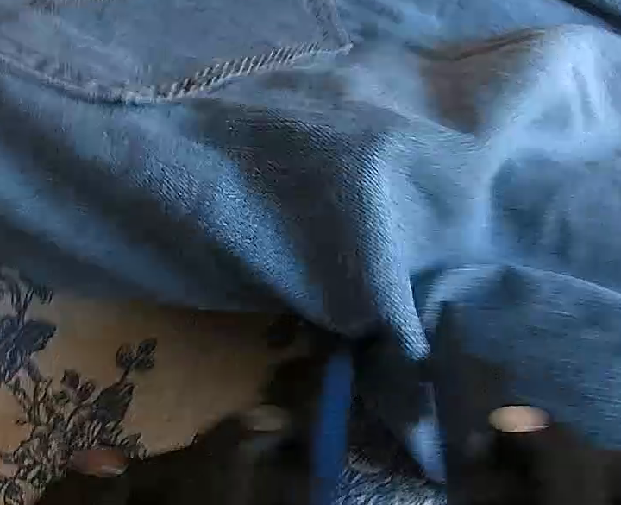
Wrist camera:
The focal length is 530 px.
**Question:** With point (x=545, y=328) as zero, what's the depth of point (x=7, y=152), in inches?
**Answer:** Approximately 0.9 inches

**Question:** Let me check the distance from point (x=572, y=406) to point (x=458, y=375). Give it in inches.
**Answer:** Approximately 1.6 inches

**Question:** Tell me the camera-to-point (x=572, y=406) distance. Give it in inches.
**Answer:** Approximately 4.3 inches

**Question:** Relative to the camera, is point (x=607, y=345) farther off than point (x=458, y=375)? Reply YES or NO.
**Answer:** YES

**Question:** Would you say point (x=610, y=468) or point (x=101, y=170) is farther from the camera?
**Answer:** Point (x=101, y=170)

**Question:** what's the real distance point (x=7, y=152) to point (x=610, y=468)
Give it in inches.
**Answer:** Approximately 6.1 inches

